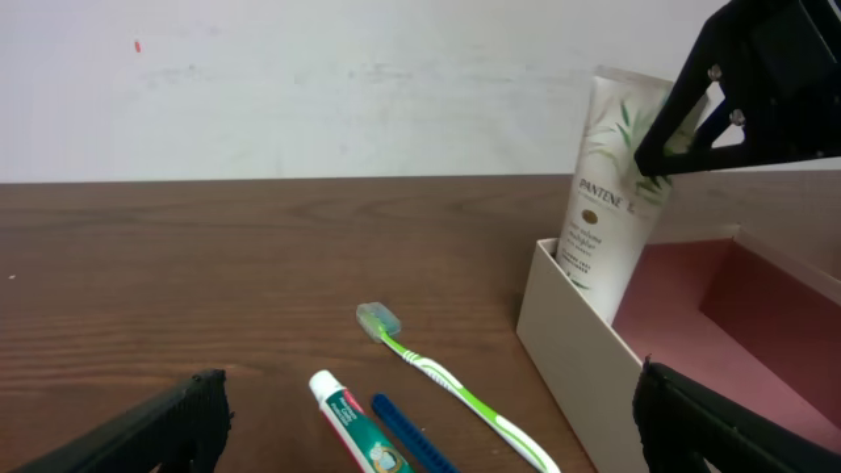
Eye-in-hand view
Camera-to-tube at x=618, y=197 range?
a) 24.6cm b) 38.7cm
a
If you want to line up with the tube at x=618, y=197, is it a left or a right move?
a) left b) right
b
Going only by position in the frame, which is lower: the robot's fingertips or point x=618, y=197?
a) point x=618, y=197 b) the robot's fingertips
b
